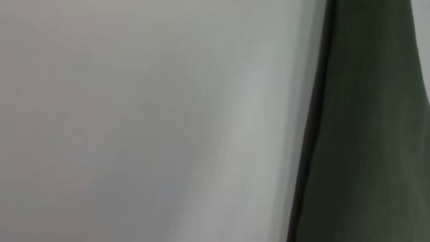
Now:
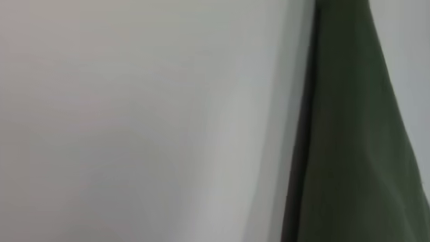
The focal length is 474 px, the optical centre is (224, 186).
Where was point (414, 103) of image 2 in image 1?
[425, 67]
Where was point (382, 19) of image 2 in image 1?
out of view
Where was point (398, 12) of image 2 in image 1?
out of view
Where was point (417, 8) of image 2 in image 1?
out of view
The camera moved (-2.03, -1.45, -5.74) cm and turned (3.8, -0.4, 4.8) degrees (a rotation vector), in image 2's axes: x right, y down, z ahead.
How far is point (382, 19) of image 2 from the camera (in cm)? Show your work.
Match in image 1: out of view, so can't triangulate
Estimated depth ≈ 45.2 cm
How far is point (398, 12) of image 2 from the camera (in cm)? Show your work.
Match in image 1: out of view, so can't triangulate
Estimated depth ≈ 55.2 cm
